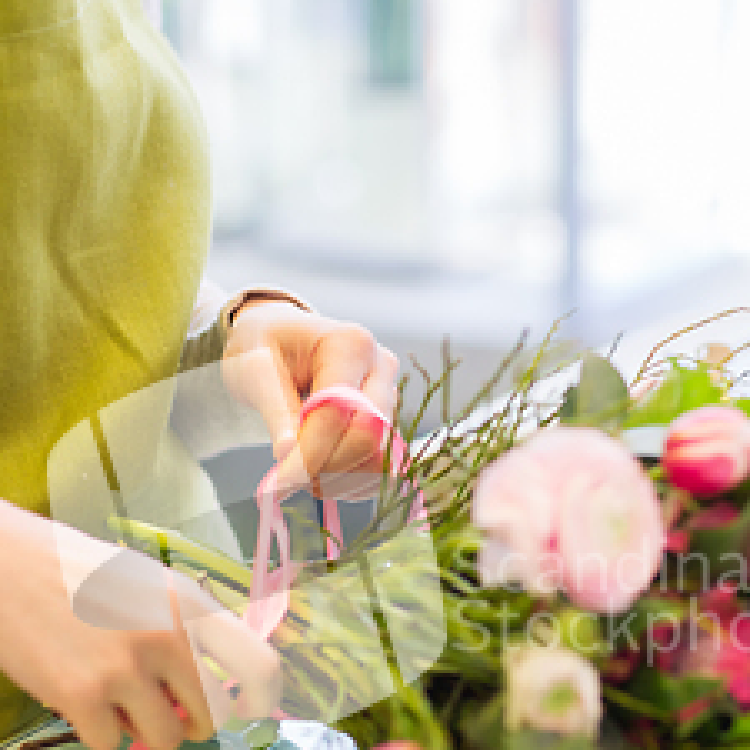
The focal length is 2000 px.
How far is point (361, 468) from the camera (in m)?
1.082
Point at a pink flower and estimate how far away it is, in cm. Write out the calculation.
Pixel: (571, 521)
Edges: (481, 475), (658, 565)
Span in pixels = √((658 - 481)² + (565 - 475)²) = 199 px
Real span ≈ 8.1 cm
Depth = focal length × real span / span in pixels = 2000 × 8.1 / 199 = 81.4 cm
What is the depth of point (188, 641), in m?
0.935
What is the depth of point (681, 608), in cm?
86.4
